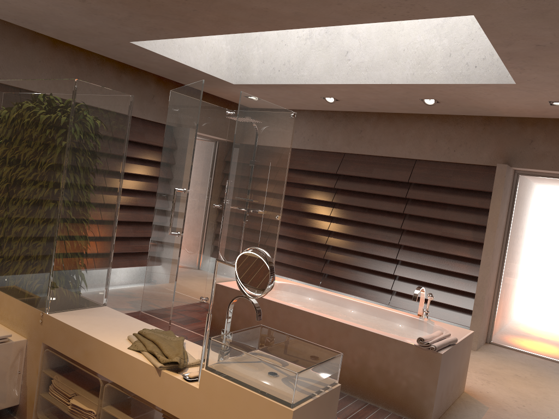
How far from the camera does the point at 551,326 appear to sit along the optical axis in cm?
522

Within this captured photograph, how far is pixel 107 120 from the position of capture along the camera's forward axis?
2.59 m

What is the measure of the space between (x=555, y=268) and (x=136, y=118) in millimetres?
5054

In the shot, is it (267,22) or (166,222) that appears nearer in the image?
(267,22)

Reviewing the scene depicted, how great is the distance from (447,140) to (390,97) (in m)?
1.12

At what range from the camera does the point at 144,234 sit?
600cm

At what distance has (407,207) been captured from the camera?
5.85 m

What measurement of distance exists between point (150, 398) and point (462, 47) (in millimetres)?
3627

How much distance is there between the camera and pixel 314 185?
666 centimetres

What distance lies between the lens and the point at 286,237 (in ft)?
22.6

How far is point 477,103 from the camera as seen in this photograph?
4674mm

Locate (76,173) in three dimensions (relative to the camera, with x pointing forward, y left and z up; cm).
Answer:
(248, 104, 19)

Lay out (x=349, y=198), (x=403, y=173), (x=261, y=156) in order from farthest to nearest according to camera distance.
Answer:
(x=349, y=198)
(x=403, y=173)
(x=261, y=156)

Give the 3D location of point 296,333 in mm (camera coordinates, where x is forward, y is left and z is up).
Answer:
(3796, -131, -970)

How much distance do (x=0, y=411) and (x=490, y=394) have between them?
3520mm

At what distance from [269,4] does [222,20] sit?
0.53 metres

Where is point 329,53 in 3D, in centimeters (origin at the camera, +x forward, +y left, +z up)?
(479, -49, 155)

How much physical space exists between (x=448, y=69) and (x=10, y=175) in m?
3.42

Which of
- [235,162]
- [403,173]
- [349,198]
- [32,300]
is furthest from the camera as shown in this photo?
[349,198]

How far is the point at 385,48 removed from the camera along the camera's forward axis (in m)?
4.46

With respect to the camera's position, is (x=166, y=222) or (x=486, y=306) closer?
(x=166, y=222)

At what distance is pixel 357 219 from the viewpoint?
618cm

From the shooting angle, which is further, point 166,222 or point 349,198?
point 349,198
